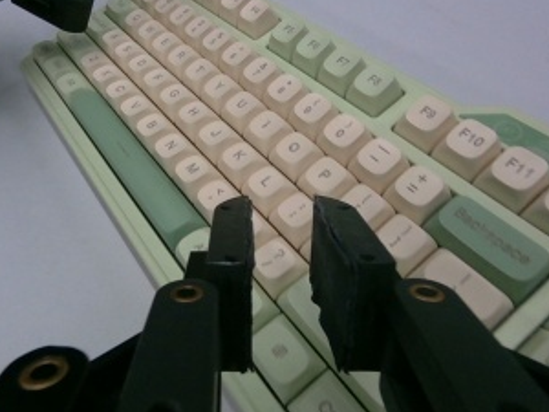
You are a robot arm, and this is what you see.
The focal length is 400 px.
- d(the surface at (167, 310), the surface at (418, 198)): 4.2 in
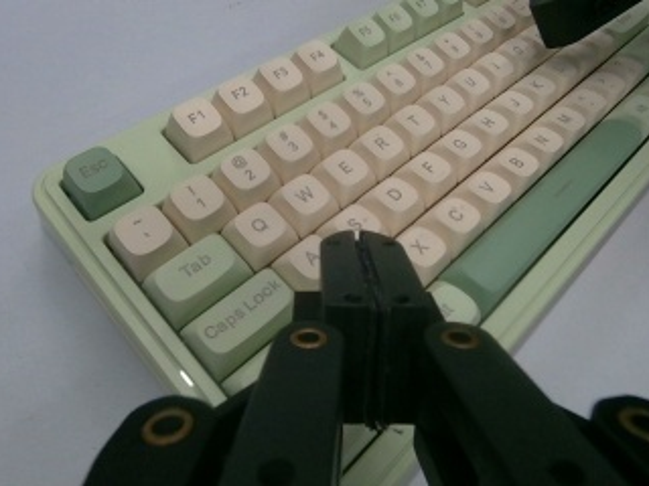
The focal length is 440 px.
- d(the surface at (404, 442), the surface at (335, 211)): 2.9 in
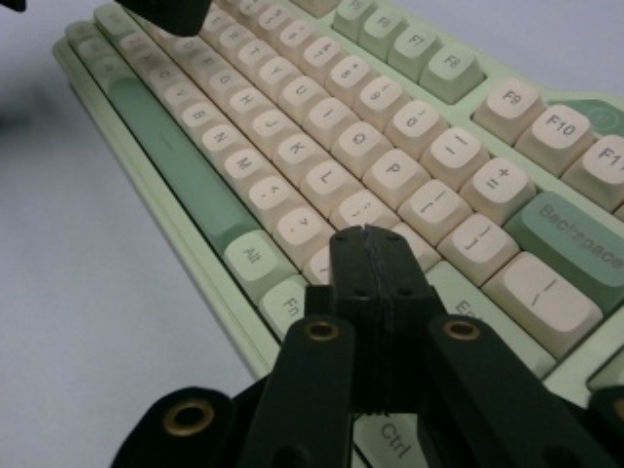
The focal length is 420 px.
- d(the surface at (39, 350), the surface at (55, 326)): 0.4 in
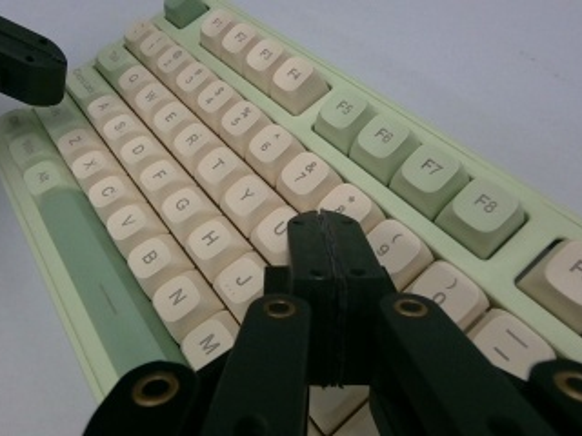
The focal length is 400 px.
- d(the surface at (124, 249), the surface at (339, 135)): 3.4 in
